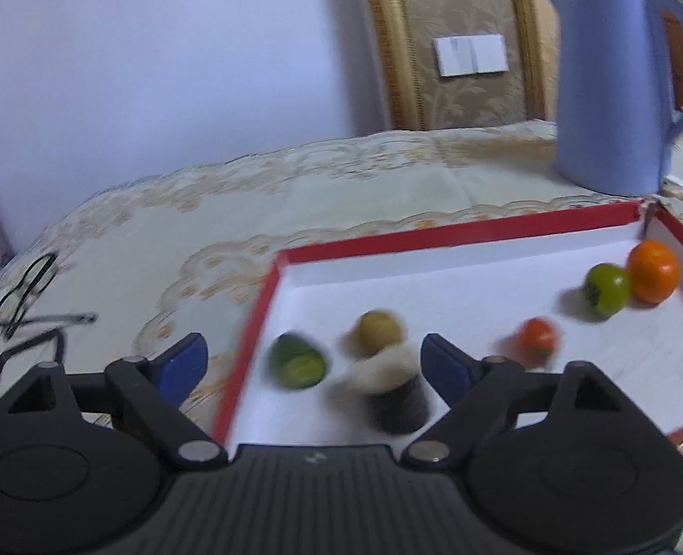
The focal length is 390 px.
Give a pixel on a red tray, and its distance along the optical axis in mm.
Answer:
(458, 229), 275 mm

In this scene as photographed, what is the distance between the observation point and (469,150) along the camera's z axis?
49.6 centimetres

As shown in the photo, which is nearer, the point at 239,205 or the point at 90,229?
the point at 239,205

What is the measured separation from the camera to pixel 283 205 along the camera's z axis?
0.442 metres

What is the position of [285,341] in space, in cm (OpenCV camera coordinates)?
(-3.1, 3.7, 22.0)

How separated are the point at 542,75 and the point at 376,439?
950mm

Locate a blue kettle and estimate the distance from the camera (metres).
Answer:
(626, 84), 0.270 metres

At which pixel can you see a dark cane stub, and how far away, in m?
(395, 395), 0.172 m

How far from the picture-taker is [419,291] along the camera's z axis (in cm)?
27.3

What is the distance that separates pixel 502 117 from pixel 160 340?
0.882 metres

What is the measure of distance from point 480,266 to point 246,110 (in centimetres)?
76.2

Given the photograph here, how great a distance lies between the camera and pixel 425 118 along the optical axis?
2.693 ft

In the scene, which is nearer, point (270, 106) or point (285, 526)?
point (285, 526)

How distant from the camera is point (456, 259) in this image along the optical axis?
0.928ft

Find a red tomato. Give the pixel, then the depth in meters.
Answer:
(537, 337), 0.192 meters

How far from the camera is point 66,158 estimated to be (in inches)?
32.81

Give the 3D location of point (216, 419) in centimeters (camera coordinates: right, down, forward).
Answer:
(-5.8, 6.9, 17.3)

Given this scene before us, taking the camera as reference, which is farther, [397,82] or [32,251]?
[397,82]

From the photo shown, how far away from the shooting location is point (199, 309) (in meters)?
0.306

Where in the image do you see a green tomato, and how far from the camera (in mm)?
(608,289), 200 mm

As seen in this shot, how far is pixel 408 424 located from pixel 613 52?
0.371 metres

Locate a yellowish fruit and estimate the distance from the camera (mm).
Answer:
[379, 329], 219 mm

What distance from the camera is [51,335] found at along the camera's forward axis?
29.6cm
